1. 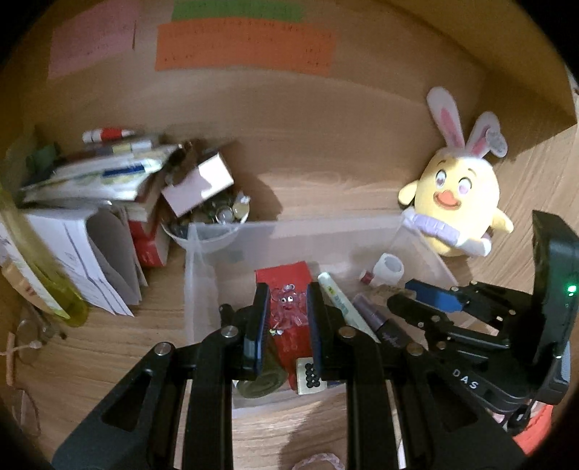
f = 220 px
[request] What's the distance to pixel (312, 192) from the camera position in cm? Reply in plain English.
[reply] Pixel (312, 192) sits about 33.2 centimeters away.
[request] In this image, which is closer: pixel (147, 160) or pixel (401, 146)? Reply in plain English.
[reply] Pretty sure it's pixel (147, 160).
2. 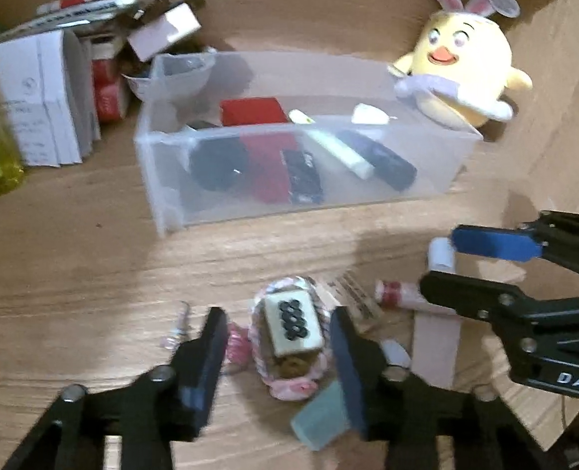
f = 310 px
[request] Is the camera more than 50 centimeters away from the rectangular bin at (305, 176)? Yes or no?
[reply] No
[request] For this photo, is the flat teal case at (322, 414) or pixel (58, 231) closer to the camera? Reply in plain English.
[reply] Should be the flat teal case at (322, 414).
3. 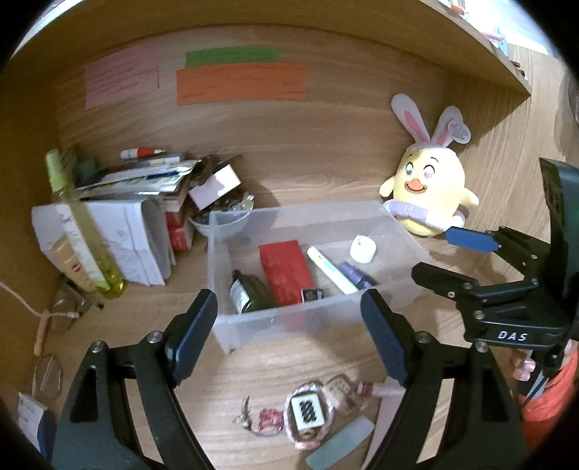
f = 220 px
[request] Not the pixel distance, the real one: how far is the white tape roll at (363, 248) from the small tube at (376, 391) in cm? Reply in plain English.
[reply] It comes to 20.5 centimeters.
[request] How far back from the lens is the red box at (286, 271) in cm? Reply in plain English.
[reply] 27.7 centimeters, roughly.
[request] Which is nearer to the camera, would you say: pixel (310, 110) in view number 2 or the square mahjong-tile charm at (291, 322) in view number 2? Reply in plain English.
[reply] That would be the square mahjong-tile charm at (291, 322) in view number 2.
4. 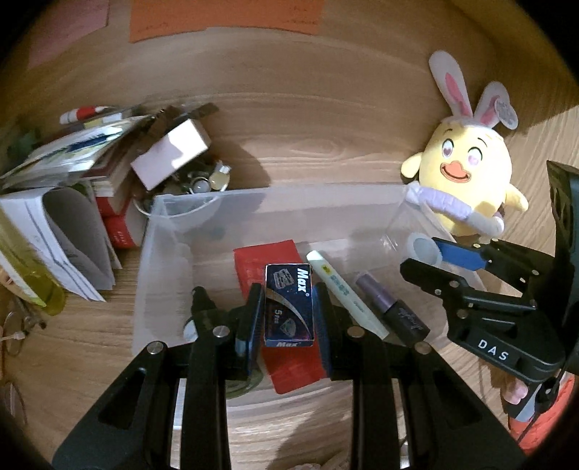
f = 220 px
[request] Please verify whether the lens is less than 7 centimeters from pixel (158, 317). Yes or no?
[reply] No
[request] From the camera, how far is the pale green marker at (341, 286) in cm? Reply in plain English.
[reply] Its depth is about 18.7 centimeters.
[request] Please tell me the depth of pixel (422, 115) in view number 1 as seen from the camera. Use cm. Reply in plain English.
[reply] Approximately 26.9 centimeters.
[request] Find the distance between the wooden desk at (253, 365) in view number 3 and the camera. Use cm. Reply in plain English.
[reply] It's 19.9 centimeters away.
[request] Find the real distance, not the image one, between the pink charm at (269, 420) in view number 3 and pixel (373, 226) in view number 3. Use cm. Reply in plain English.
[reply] 31.1 centimeters
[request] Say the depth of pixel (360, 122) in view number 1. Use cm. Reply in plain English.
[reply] Maybe 26.7 centimeters.
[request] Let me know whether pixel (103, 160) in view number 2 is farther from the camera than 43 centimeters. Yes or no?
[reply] No
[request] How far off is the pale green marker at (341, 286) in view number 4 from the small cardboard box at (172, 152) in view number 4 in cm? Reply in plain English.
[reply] roughly 19.0 centimeters
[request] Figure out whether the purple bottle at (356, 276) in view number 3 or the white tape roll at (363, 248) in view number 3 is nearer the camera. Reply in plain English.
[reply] The purple bottle is in front.
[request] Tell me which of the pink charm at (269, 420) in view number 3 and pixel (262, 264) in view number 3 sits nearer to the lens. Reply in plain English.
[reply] The pink charm at (269, 420) in view number 3 is closer to the camera.
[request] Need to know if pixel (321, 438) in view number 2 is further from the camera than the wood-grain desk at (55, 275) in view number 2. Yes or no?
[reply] No
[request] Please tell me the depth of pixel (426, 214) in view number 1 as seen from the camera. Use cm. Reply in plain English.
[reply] Roughly 29.9 centimeters from the viewpoint.
